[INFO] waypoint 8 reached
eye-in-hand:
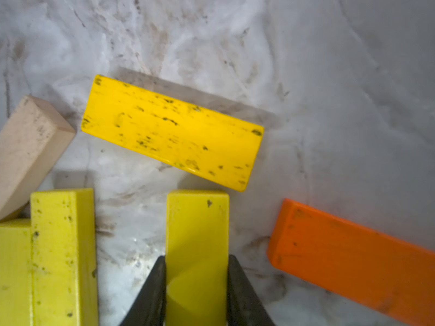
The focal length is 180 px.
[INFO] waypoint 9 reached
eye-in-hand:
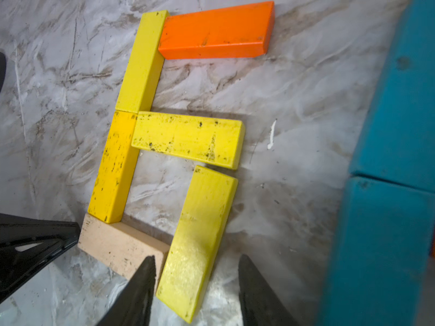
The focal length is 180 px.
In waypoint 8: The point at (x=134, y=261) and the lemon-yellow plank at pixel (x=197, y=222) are 5 cm apart.
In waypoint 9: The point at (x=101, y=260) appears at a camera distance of 14 cm.
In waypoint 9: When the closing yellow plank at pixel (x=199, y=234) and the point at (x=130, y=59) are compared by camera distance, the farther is the point at (x=130, y=59).
